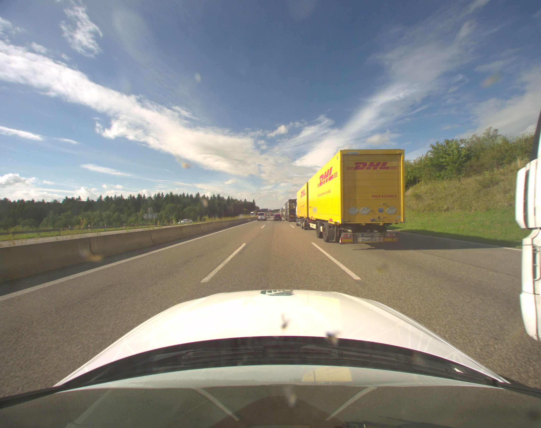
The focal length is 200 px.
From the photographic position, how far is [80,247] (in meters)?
6.94

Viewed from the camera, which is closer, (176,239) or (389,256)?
(389,256)

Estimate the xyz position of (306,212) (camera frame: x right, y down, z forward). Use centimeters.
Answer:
(271, -4, 1709)

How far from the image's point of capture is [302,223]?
20.8 m

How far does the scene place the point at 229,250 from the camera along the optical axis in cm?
858

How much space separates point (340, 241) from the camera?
26.8 feet

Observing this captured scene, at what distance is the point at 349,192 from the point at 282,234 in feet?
25.9

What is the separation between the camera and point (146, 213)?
4361cm

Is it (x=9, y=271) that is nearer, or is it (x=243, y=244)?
(x=9, y=271)

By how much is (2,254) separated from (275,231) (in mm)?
14530

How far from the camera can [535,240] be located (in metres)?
2.04

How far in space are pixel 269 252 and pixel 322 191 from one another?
5.10m

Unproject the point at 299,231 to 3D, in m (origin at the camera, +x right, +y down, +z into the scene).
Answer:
(2.21, 1.56, 17.63)

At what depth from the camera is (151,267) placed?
5878mm

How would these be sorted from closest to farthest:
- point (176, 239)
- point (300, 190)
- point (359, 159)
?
point (359, 159) < point (176, 239) < point (300, 190)

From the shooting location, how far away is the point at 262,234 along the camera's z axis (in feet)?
49.1

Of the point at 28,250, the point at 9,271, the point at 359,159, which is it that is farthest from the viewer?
the point at 359,159

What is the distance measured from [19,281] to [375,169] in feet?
36.1

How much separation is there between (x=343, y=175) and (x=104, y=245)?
9752 mm

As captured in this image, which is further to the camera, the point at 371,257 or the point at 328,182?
the point at 328,182

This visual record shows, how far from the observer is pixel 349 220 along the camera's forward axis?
8.10 meters

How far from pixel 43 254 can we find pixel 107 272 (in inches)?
88.4

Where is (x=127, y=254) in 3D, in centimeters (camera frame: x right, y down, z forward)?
(-580, 161, 801)
